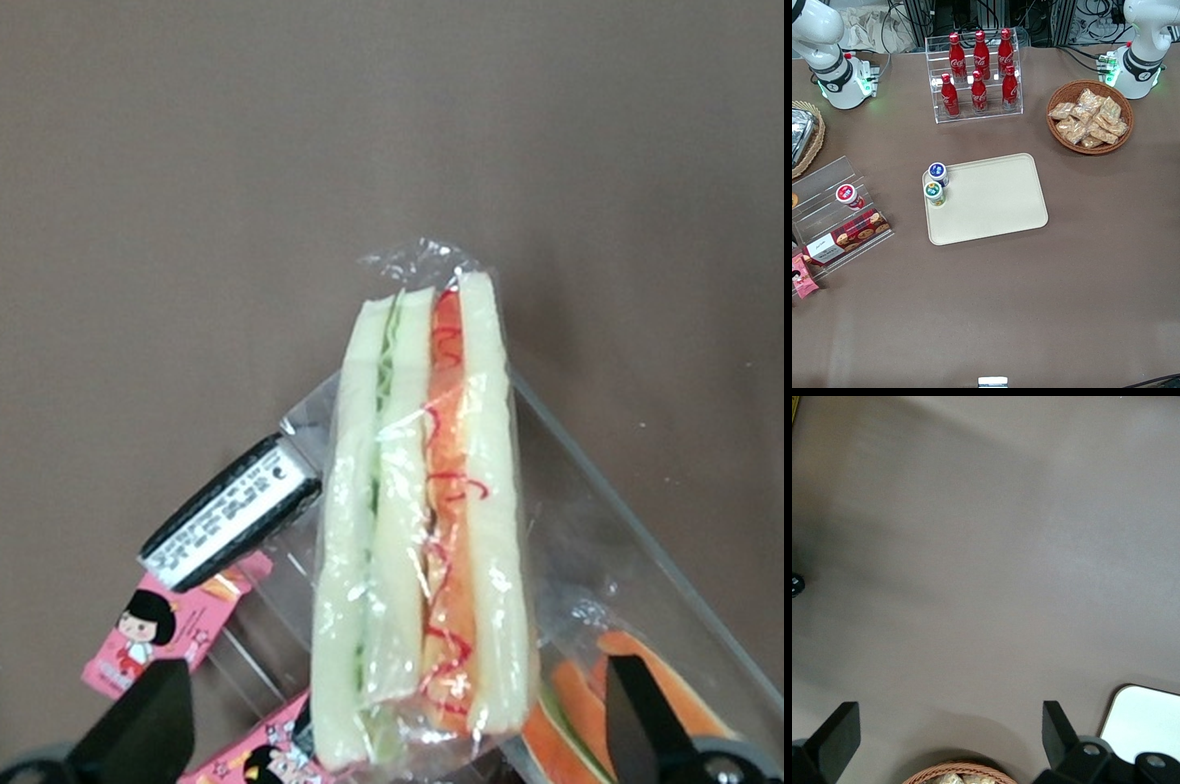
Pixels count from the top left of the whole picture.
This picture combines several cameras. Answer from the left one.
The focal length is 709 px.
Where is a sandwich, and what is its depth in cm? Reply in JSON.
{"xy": [424, 530], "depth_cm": 17.7}
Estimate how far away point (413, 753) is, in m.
0.15
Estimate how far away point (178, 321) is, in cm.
41.2
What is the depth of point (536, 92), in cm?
37.6
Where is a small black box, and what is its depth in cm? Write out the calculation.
Pixel: (231, 511)
Opposite edges: (155, 576), (306, 456)
Span in the image = sqrt((306 - 155)^2 + (576 - 456)^2) = 193 px
True span: about 7.7 cm
Depth = focal length * true span / span in the image = 709 * 7.7 / 193 = 28.3 cm
